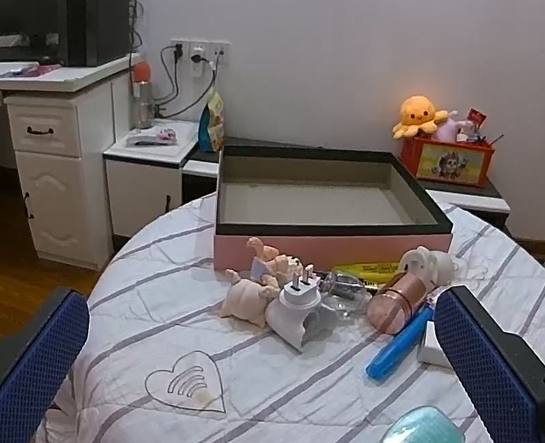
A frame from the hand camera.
What's the depth to the white plug seen at (x=295, y=306)? Roughly is fine. Answer in a sentence.
Answer:
The depth of the white plug seen at (x=295, y=306) is 362 mm.
What's the depth to the rose-gold tube seen at (x=394, y=296)? Roughly is fine. Answer in a sentence.
Answer:
The depth of the rose-gold tube seen at (x=394, y=296) is 381 mm.
What's the depth to the blue pen seen at (x=397, y=344)? Roughly is fine. Answer in a sentence.
Answer:
The depth of the blue pen seen at (x=397, y=344) is 354 mm.
